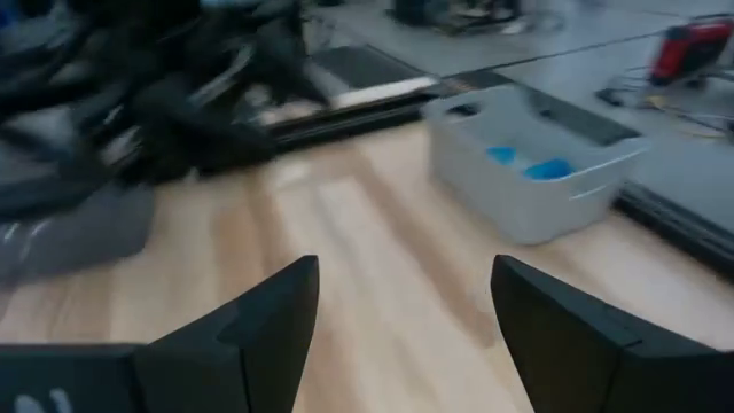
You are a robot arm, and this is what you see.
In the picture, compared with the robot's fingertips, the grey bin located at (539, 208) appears higher.
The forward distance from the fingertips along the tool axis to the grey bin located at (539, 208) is 8.1 inches.
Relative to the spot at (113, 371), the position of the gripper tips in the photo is higher.
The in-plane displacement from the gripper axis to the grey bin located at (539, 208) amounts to 5.3 inches right and 2.2 inches down.
